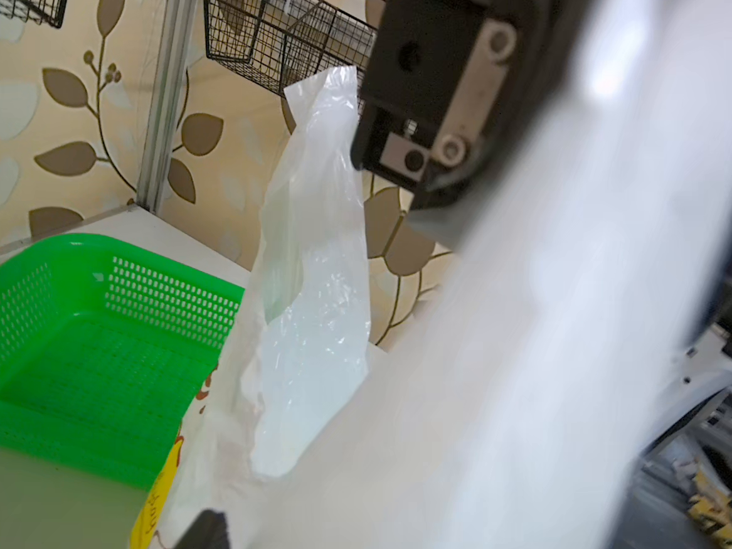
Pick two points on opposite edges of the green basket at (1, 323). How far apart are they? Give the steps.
Real size: about 24.5 cm
Edge pixels: (17, 451), (107, 236)
Size in the image = sqrt((107 - 17)^2 + (451 - 236)^2) = 233 px
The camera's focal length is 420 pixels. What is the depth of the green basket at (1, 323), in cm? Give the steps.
Depth = focal length * real size / size in the image = 420 * 24.5 / 233 = 44.2 cm
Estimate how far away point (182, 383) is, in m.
0.522
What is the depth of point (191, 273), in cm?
54.6
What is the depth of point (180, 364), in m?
0.543
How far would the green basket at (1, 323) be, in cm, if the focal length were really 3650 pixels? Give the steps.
Depth = focal length * real size / size in the image = 3650 * 24.5 / 233 = 383.8 cm
